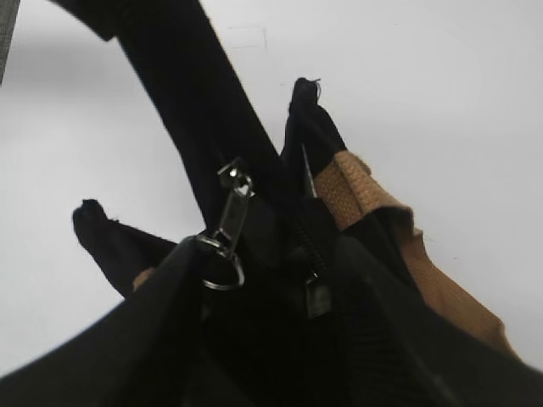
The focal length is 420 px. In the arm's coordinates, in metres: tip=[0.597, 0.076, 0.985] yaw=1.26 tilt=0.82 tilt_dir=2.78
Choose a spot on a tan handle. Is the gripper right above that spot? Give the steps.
Tan handle: at (363, 188)
Going straight down, the gripper lands at: (249, 326)
Gap right in the image ≈ 0.032 m
Gap up in the image ≈ 0.029 m
Image right, in the arm's axes = (cos(yaw), sin(yaw)) = (cos(1.26), sin(1.26)) = (0.306, 0.952)
Image up, in the arm's axes = (-sin(yaw), cos(yaw)) = (-0.952, 0.306)
Move = gap right × image right + gap up × image up = 0.032 × (0.306, 0.952) + 0.029 × (-0.952, 0.306) = (-0.018, 0.039) m
Goal = tip + move = (0.597, 0.076) + (-0.018, 0.039) = (0.579, 0.115) m
Distance to move = √((-0.018)² + 0.039²) = 0.043 m
Lined up (within 0.02 m)? 0.043 ≥ 0.02, so no
